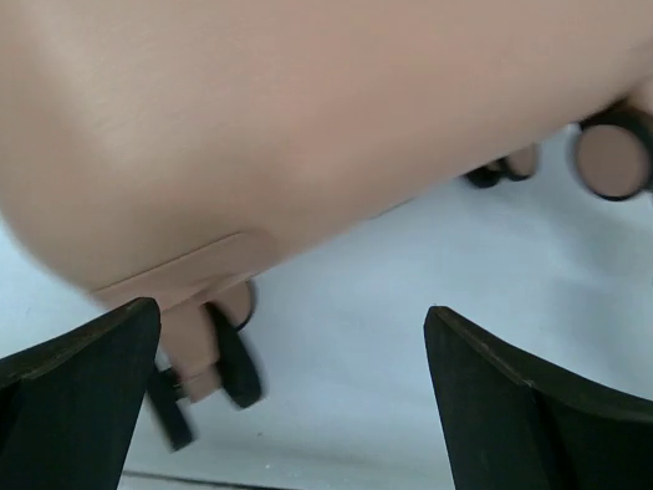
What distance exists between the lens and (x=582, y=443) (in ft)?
0.21

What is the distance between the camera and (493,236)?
1.587ft

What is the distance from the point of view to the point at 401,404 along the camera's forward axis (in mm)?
458

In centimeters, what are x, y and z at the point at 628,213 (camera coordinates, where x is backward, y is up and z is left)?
(-53.8, 3.3, -32.2)

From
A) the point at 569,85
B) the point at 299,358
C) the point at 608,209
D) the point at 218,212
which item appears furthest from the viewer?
the point at 608,209

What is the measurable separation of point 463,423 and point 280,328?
0.31 m

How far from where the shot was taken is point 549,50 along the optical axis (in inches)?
8.65

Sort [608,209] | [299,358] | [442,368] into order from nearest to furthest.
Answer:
[442,368] → [299,358] → [608,209]

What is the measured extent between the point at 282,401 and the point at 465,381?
331 mm

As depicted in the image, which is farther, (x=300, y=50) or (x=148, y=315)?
(x=300, y=50)

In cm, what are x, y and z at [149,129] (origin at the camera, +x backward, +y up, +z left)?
(-15.7, 3.6, 5.6)

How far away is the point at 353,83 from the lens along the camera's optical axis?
17.9cm

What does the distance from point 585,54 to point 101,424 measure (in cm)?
24.2

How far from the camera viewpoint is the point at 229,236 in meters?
0.17

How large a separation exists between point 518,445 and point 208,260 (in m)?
0.12

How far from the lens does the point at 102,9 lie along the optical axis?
156 millimetres

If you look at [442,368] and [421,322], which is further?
[421,322]

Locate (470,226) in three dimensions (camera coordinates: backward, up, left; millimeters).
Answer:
(-475, 16, -137)

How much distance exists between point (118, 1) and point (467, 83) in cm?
13.1

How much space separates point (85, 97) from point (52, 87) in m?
0.01

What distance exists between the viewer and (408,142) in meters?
0.20

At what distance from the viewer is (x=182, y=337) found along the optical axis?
0.655 ft

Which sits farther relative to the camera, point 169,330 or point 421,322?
point 421,322
